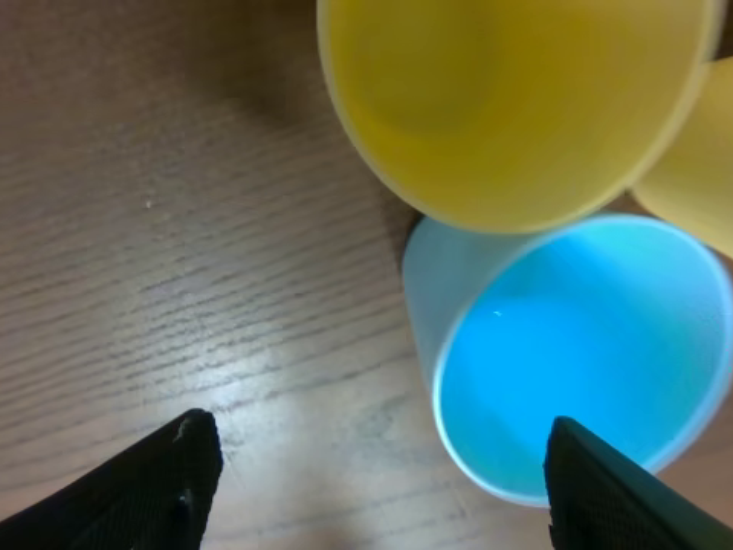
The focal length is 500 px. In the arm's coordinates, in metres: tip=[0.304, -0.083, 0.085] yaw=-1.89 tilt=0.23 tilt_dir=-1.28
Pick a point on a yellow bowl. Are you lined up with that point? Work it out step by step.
Yellow bowl: at (513, 100)
Where the gripper would land: (328, 289)
Error right in the picture ~ 0.056 m
Error up in the picture ~ 0.068 m
Picture right, in the arm's axes = (cos(yaw), sin(yaw)) = (cos(-1.89), sin(-1.89)) = (-0.314, -0.949)
Picture up, in the arm's axes = (-sin(yaw), cos(yaw)) = (0.949, -0.314)
Move = error right * picture right + error up * picture up = 0.056 * (-0.314, -0.949) + 0.068 * (0.949, -0.314) = (0.047, -0.074) m
Goal = tip + move = (0.304, -0.083) + (0.047, -0.074) = (0.351, -0.157) m
Distance to move = sqrt(0.047**2 + (-0.074)**2) = 0.088 m
Lined up (within 0.02 m)? 0.088 >= 0.02, so no
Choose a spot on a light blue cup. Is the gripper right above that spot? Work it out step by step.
Light blue cup: at (574, 320)
Where the gripper would land: (328, 289)
Error right in the picture ~ 0.081 m
Error up in the picture ~ -0.004 m
Picture right, in the arm's axes = (cos(yaw), sin(yaw)) = (cos(-1.89), sin(-1.89)) = (-0.314, -0.949)
Picture up, in the arm's axes = (-sin(yaw), cos(yaw)) = (0.949, -0.314)
Move = error right * picture right + error up * picture up = 0.081 * (-0.314, -0.949) + (-0.004) * (0.949, -0.314) = (-0.029, -0.076) m
Goal = tip + move = (0.304, -0.083) + (-0.029, -0.076) = (0.275, -0.159) m
Distance to move = sqrt((-0.029)**2 + (-0.076)**2) = 0.081 m
Lined up (within 0.02 m)? 0.081 >= 0.02, so no
